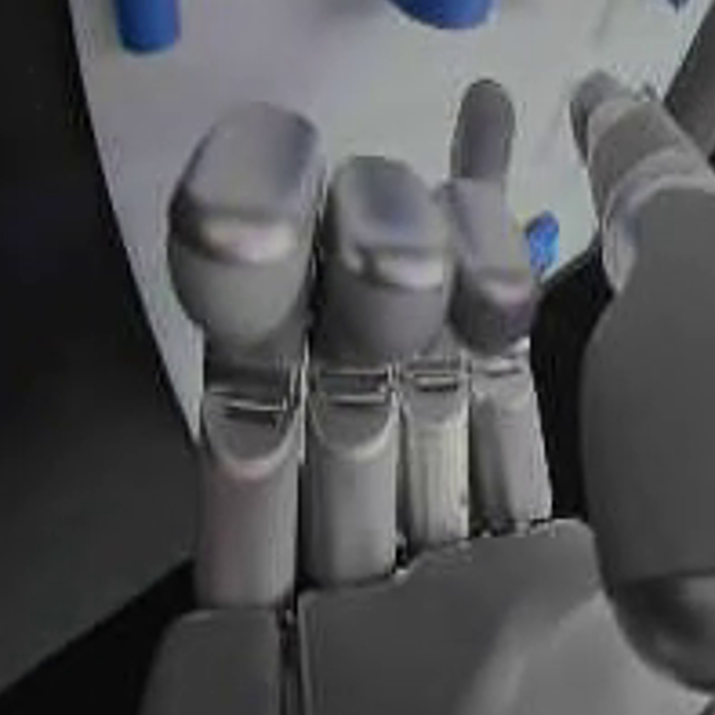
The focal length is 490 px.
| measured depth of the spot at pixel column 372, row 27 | 5.5 inches |
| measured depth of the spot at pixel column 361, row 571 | 3.8 inches |
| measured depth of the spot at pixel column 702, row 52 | 12.2 inches |
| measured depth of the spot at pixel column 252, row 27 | 4.8 inches |
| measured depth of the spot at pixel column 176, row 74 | 4.7 inches |
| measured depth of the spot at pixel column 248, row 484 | 3.4 inches |
